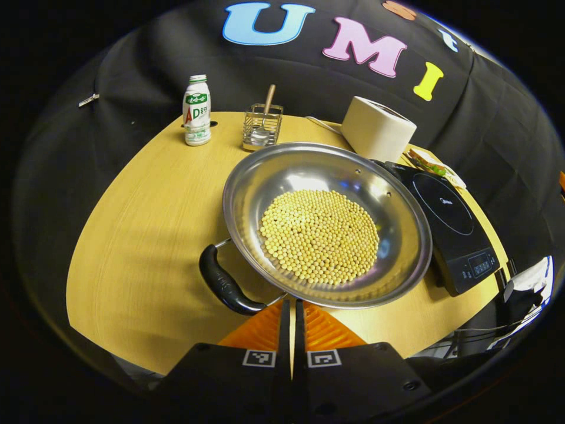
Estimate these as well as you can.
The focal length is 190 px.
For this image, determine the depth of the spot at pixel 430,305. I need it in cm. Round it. It's about 20 centimeters away.
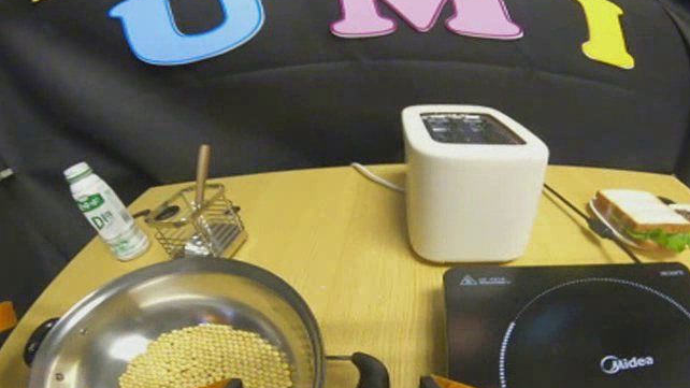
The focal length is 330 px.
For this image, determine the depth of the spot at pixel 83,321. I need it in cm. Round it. It's about 22 centimeters away.
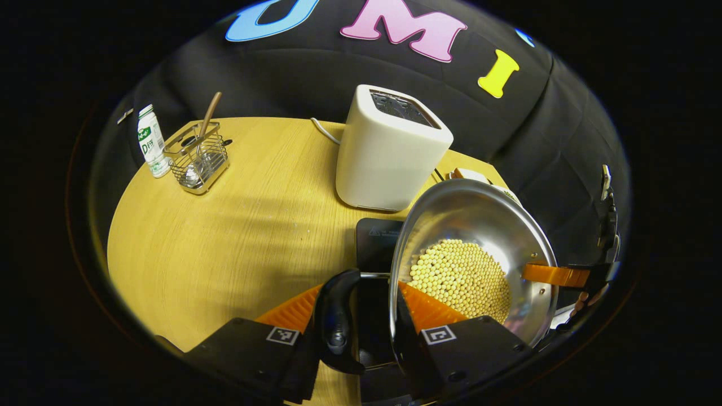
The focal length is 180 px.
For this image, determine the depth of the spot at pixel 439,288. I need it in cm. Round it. It's about 17 centimeters away.
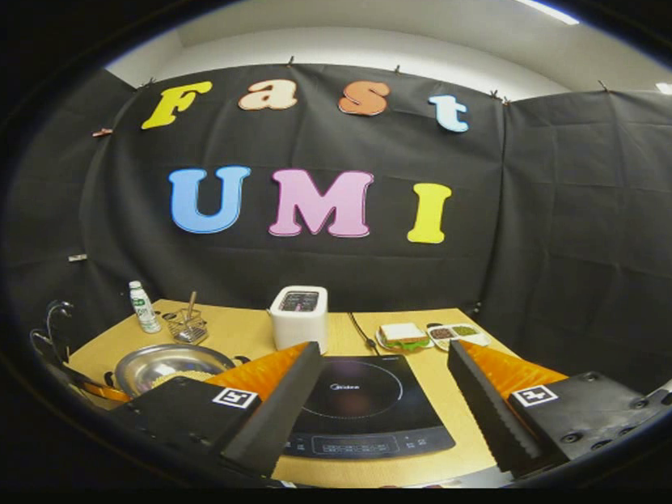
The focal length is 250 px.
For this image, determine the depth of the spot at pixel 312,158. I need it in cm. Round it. It's about 83 centimeters away.
